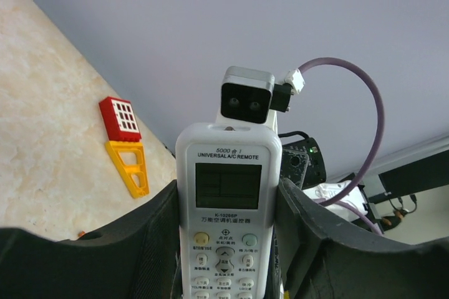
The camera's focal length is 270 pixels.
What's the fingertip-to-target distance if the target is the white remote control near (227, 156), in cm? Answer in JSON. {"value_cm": 3.0}
